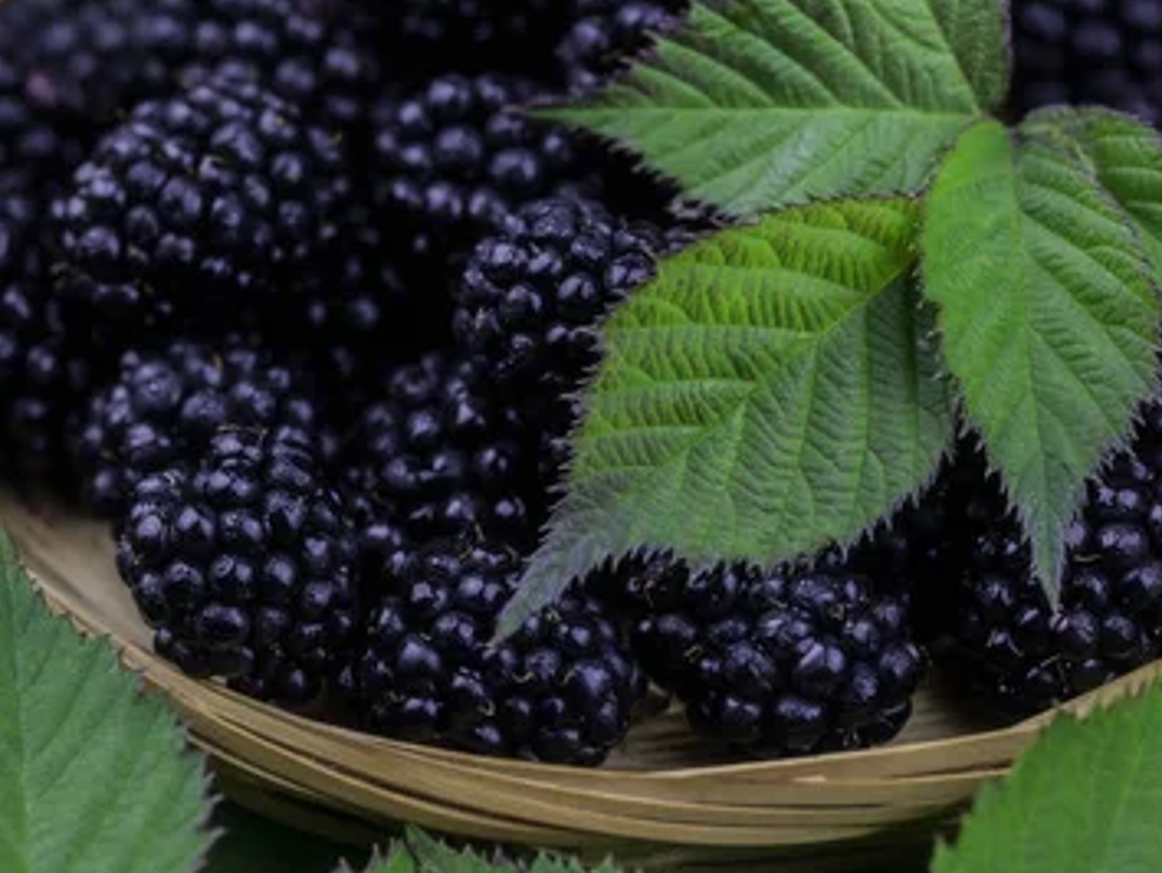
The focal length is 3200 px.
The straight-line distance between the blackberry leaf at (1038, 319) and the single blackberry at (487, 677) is 5.2 cm.
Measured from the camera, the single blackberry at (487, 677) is 25.4 cm away.
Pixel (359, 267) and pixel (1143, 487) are 7.2 cm apart.
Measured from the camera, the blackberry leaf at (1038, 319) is 25.4 cm away.
